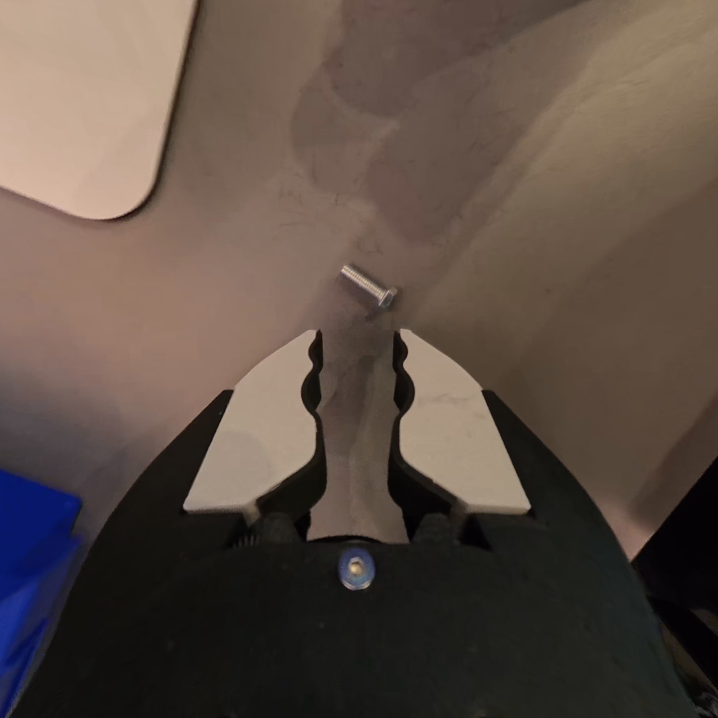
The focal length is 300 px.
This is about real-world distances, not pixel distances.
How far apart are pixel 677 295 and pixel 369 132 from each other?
0.195 m

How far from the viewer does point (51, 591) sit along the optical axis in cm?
15.7

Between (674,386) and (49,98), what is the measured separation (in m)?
0.358

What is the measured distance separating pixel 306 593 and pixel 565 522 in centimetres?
5.1

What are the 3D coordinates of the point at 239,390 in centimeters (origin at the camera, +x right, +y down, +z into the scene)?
(-3.6, 1.0, 9.2)

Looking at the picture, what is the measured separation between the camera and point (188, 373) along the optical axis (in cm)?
16.5

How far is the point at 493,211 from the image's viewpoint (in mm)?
156

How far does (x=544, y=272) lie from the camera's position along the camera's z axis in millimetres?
165

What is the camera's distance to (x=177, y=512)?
2.38 inches

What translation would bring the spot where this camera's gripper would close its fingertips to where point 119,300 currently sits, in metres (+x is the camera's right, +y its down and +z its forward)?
(-0.122, -0.019, 0.011)

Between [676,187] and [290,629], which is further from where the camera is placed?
[676,187]

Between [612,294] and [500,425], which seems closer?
[500,425]

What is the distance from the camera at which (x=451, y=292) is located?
165mm

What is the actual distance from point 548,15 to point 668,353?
189 millimetres

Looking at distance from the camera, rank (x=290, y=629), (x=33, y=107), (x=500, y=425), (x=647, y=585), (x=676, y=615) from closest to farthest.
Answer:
(x=290, y=629), (x=500, y=425), (x=33, y=107), (x=647, y=585), (x=676, y=615)

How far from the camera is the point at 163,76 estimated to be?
0.424ft

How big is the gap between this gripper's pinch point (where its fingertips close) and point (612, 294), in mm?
149

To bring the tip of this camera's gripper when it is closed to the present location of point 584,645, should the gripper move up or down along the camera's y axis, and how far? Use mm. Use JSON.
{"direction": "down", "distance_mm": 50}

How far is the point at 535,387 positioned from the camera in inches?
7.16

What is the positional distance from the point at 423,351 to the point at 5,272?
20.3 centimetres

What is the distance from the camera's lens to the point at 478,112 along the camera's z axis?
0.144m

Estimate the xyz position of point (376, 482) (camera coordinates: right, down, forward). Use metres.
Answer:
(0.011, 0.078, 0.190)

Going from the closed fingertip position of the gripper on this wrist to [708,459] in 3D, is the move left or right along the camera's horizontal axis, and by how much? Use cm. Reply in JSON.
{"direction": "right", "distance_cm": 23.5}

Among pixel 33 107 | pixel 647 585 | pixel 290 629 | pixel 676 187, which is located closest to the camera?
pixel 290 629

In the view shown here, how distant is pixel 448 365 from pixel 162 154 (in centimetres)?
16.0

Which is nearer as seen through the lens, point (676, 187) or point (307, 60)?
point (307, 60)

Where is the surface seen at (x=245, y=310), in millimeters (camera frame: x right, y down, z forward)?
(-60, -25, 159)
